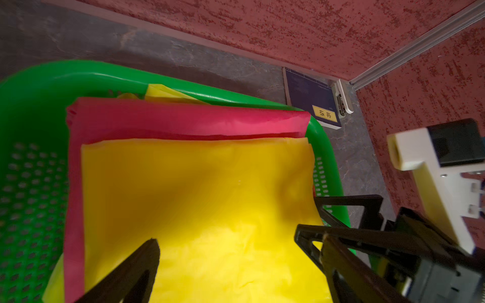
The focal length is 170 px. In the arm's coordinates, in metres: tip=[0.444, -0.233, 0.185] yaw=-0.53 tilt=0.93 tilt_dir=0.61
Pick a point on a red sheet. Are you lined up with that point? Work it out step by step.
Red sheet: at (100, 119)
Going straight down, the gripper lands at: (210, 237)
Error right in the picture ≈ -0.091 m
Error up in the picture ≈ 0.081 m
Picture right, in the arm's axes = (cos(yaw), sin(yaw)) = (cos(-0.53), sin(-0.53)) = (0.863, -0.506)
Picture up, in the arm's axes = (-sin(yaw), cos(yaw)) = (0.506, 0.863)
Move = error right × picture right + error up × picture up = -0.091 × (0.863, -0.506) + 0.081 × (0.506, 0.863) = (-0.038, 0.116) m
Target = tip + move = (0.444, -0.233) + (-0.038, 0.116) = (0.406, -0.117) m
Distance to move = √((-0.038)² + 0.116²) = 0.122 m
Lined up (within 0.02 m)? 0.122 ≥ 0.02, so no
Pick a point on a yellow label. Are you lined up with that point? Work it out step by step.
Yellow label: at (322, 112)
Going straight down, the gripper lands at: (210, 237)
Error right in the picture ≈ 0.329 m
Error up in the picture ≈ 0.254 m
Picture right, in the arm's axes = (cos(yaw), sin(yaw)) = (cos(-0.53), sin(-0.53)) = (0.863, -0.506)
Picture up, in the arm's axes = (-sin(yaw), cos(yaw)) = (0.506, 0.863)
Move = error right × picture right + error up × picture up = 0.329 × (0.863, -0.506) + 0.254 × (0.506, 0.863) = (0.412, 0.053) m
Target = tip + move = (0.444, -0.233) + (0.412, 0.053) = (0.856, -0.180) m
Distance to move = √(0.412² + 0.053²) = 0.415 m
Lined up (within 0.02 m)? 0.415 ≥ 0.02, so no
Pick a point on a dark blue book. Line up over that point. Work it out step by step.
Dark blue book: at (309, 94)
Going straight down, the gripper lands at: (210, 237)
Error right in the picture ≈ 0.288 m
Error up in the picture ≈ 0.297 m
Picture right, in the arm's axes = (cos(yaw), sin(yaw)) = (cos(-0.53), sin(-0.53)) = (0.863, -0.506)
Picture up, in the arm's axes = (-sin(yaw), cos(yaw)) = (0.506, 0.863)
Move = error right × picture right + error up × picture up = 0.288 × (0.863, -0.506) + 0.297 × (0.506, 0.863) = (0.399, 0.111) m
Target = tip + move = (0.444, -0.233) + (0.399, 0.111) = (0.843, -0.122) m
Distance to move = √(0.399² + 0.111²) = 0.414 m
Lined up before moving (within 0.02 m)? 0.414 ≥ 0.02, so no
